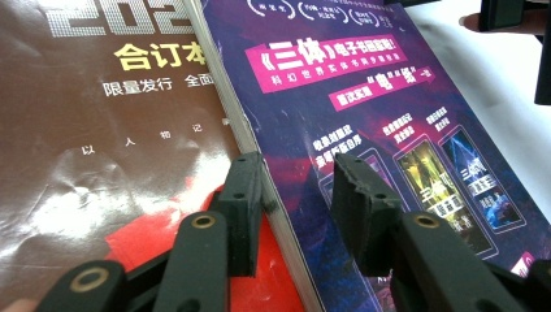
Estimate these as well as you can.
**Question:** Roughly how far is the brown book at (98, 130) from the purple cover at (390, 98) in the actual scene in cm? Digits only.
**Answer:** 15.3

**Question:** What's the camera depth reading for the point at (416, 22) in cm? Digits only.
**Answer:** 24.1

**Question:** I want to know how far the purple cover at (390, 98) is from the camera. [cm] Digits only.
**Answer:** 17.0

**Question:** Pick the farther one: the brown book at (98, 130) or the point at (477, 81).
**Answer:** point at (477, 81)

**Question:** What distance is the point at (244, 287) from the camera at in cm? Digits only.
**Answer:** 9.6

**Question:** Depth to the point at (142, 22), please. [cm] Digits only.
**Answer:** 12.6

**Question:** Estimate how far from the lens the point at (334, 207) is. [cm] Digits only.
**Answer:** 9.7

